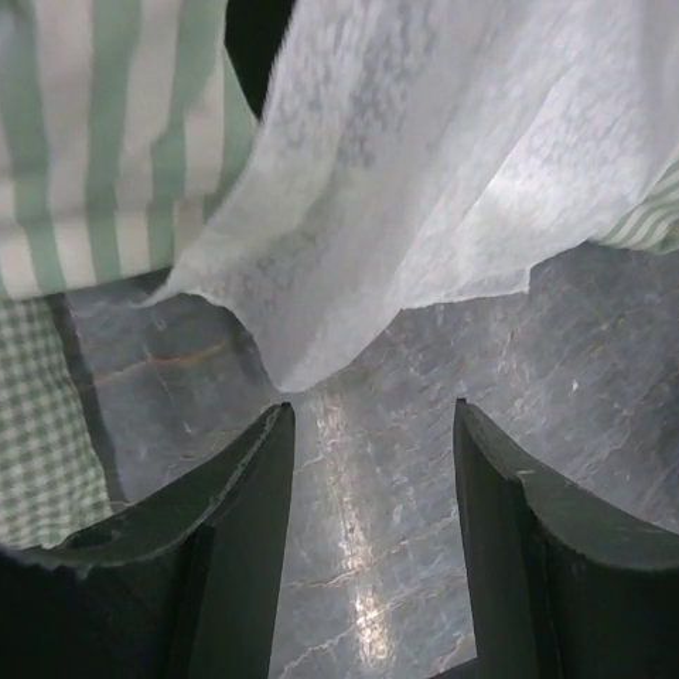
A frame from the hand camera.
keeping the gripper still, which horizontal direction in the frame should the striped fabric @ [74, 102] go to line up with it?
right

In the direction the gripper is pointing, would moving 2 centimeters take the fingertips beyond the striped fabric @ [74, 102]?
No.

